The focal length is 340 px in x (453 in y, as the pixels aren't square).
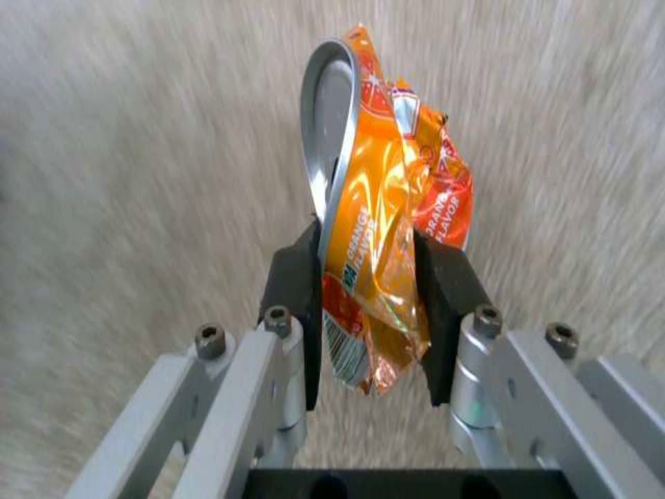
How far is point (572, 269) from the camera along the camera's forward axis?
0.14 meters

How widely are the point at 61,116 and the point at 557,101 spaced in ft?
0.92

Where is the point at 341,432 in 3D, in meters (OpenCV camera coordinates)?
(0.003, 0.061, 0.147)

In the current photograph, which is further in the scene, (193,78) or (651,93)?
(193,78)

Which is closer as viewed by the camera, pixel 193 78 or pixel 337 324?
pixel 337 324

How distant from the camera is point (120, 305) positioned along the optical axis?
175 mm

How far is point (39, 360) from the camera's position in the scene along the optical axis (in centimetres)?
17.7

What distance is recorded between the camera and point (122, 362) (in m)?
0.17

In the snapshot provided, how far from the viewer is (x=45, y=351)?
17.7cm

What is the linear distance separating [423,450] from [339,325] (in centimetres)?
6.0

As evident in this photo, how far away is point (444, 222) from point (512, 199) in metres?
0.05

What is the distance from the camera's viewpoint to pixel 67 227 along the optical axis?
0.620ft

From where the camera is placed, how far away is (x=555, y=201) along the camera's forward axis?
0.15 metres

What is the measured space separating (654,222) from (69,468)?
0.930 feet

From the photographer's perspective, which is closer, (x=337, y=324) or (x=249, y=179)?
(x=337, y=324)

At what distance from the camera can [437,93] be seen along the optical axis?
0.17 meters

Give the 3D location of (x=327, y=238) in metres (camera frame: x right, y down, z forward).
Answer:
(-0.002, -0.003, 0.112)

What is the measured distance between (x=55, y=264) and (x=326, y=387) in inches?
6.39

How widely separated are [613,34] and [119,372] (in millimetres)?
273

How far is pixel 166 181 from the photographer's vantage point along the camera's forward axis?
0.18m

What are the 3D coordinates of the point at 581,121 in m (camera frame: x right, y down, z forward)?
(0.115, -0.044, 0.153)
